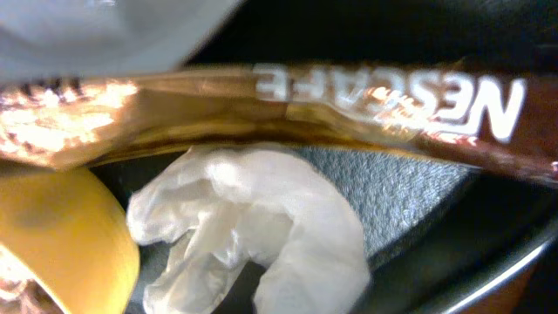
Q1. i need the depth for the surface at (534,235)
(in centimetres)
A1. Estimated at 7.7 centimetres.

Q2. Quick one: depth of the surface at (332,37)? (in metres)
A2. About 0.080 metres.

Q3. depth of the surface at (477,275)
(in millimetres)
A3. About 86 millimetres.

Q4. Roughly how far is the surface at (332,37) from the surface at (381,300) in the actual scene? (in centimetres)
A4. ~9.5 centimetres

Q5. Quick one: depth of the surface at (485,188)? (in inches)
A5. It's 3.4 inches away.

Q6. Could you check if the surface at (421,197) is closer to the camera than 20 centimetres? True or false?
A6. True

